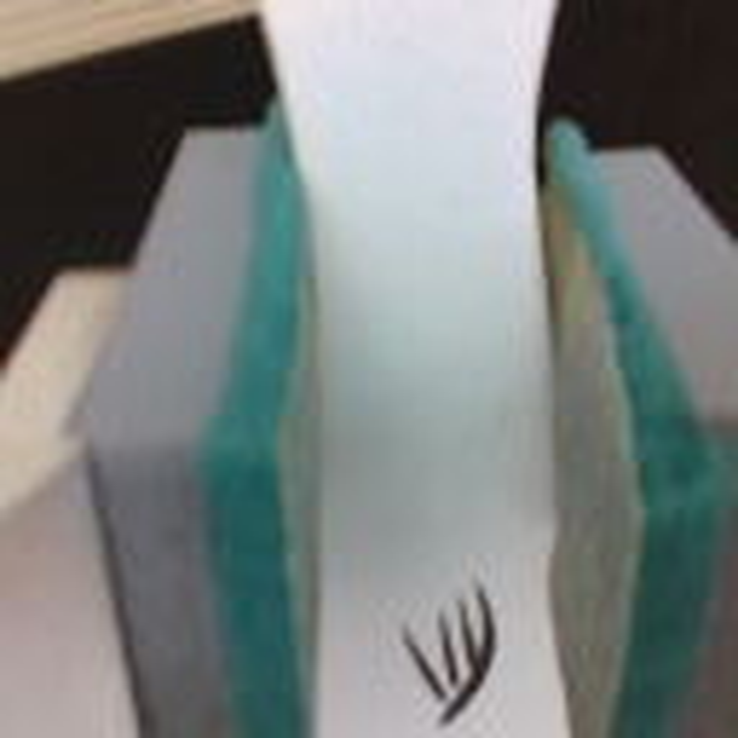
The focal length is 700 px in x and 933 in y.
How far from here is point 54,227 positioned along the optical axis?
0.388ft

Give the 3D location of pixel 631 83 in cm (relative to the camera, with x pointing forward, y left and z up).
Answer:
(11.3, -4.2, 3.5)

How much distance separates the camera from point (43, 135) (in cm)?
11.3

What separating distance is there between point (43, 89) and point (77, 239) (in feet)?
0.060

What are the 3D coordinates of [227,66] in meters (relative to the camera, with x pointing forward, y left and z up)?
(0.110, 0.022, 0.036)

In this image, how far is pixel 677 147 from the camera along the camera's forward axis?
115 mm

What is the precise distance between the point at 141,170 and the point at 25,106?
0.019 m

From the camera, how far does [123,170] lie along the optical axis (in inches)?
4.53

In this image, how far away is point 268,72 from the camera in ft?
0.366

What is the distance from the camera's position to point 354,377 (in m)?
0.079

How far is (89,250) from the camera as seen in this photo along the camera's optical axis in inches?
4.71

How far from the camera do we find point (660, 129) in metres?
0.114

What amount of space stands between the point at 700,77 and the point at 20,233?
4.42 inches

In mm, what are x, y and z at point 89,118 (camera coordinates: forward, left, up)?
(112, 44, 31)

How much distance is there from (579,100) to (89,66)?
0.254 feet

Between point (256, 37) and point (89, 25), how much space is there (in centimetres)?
2.5

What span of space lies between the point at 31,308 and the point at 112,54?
0.037 metres

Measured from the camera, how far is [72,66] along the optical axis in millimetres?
110
